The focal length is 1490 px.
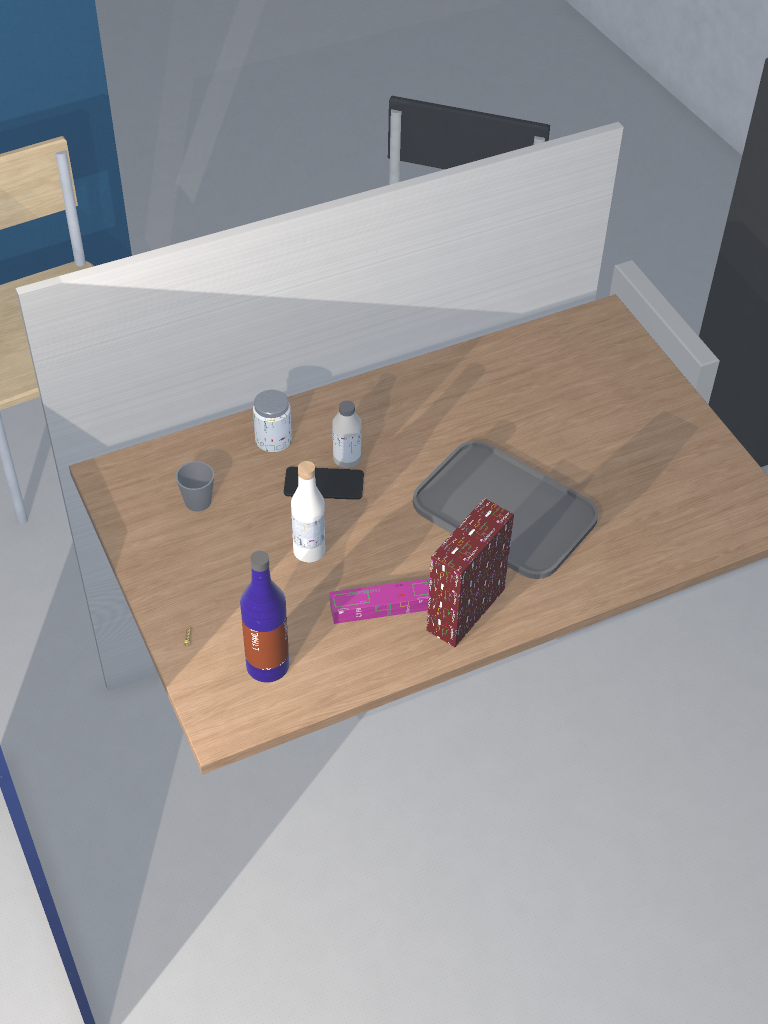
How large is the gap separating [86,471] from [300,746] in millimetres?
992

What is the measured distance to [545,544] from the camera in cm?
280.8

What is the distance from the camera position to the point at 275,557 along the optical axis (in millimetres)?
2781

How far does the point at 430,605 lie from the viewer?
8.577 ft

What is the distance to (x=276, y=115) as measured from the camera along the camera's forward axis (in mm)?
5215

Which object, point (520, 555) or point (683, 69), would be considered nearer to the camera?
point (520, 555)

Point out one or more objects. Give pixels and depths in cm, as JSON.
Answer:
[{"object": "phone", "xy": [329, 482], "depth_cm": 289.3}]

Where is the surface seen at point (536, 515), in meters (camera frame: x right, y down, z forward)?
(0.292, 0.007, 2.854)

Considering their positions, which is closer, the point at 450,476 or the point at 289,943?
the point at 450,476

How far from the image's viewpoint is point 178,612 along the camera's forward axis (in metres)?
2.695

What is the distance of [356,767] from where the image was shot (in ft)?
11.589

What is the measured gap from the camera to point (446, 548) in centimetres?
252.3

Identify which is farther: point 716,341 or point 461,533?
point 716,341

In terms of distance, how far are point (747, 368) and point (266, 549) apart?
175.8 centimetres

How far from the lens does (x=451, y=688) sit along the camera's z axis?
3.681 meters

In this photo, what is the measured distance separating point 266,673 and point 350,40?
357.8 centimetres

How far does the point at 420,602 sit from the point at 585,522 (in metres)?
0.385

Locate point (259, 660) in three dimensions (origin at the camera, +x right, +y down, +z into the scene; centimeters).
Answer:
(-21.3, 25.4, 255.1)
